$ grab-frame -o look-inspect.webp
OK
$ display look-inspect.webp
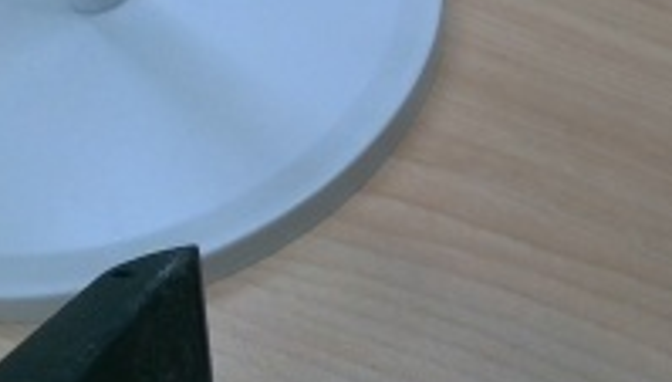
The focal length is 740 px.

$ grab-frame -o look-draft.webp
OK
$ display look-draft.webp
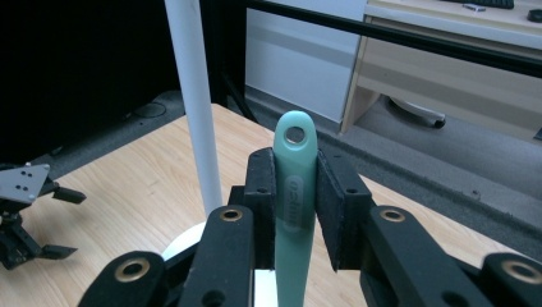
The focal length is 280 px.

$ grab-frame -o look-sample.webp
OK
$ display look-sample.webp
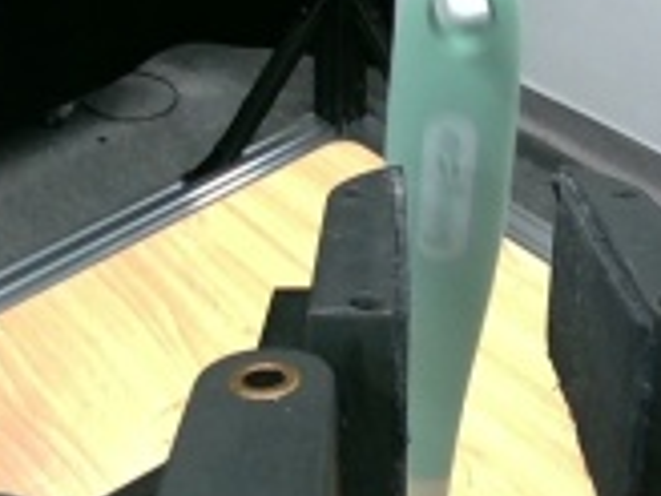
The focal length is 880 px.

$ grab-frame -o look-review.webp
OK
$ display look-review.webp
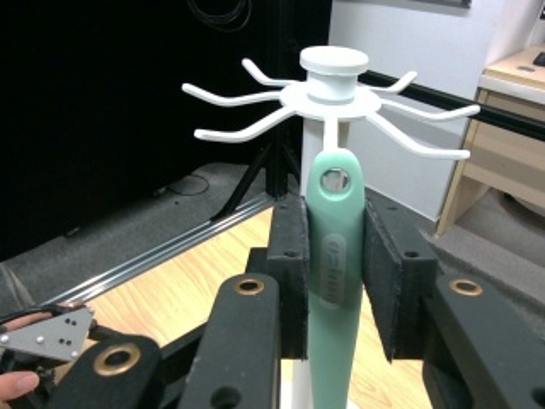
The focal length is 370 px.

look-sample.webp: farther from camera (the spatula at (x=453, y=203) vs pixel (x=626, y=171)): pixel (x=626, y=171)
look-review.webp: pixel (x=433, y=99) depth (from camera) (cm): 102.8
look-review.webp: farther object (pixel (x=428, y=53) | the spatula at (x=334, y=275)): pixel (x=428, y=53)
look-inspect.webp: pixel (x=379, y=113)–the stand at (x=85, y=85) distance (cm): 8.5
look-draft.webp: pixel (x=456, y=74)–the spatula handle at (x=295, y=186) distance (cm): 135.1
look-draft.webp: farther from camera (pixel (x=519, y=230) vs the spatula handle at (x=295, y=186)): pixel (x=519, y=230)
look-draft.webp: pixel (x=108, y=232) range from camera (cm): 44.2
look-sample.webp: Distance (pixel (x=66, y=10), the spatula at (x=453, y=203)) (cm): 166.9
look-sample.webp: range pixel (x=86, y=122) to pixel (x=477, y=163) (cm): 186.9
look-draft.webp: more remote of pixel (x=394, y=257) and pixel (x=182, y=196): pixel (x=182, y=196)
